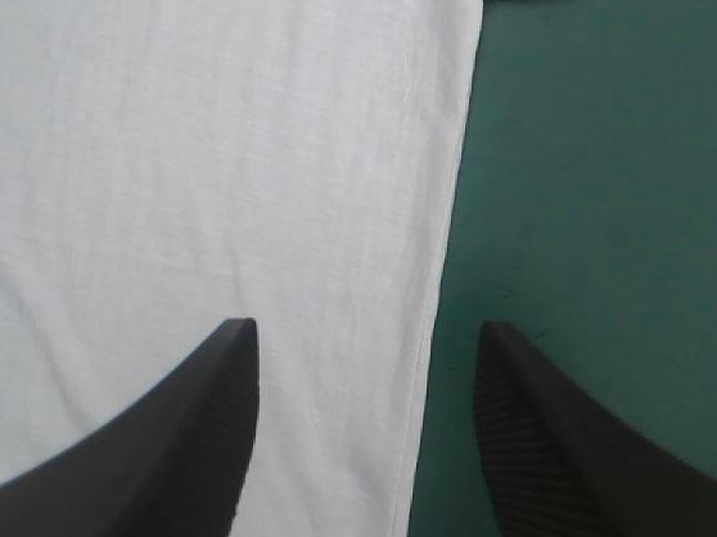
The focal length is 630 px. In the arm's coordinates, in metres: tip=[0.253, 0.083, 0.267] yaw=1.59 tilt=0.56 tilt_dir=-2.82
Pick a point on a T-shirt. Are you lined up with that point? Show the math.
T-shirt: at (208, 113)
Where the gripper would land: (432, 331)
Gap right in the image ≈ -0.119 m
Gap up in the image ≈ 0.111 m
Image right, in the arm's axes = (cos(yaw), sin(yaw)) = (cos(1.59), sin(1.59)) = (-0.019, 1.000)
Image up, in the arm's axes = (-sin(yaw), cos(yaw)) = (-1.000, -0.019)
Move = gap right * image right + gap up * image up = -0.119 * (-0.019, 1.000) + 0.111 * (-1.000, -0.019) = (-0.109, -0.121) m
Target = tip + move = (0.253, 0.083) + (-0.109, -0.121) = (0.144, -0.038) m
Length of the move = sqrt((-0.109)^2 + (-0.121)^2) = 0.163 m
Lined up (within 0.02 m)? 0.163 >= 0.02, so no
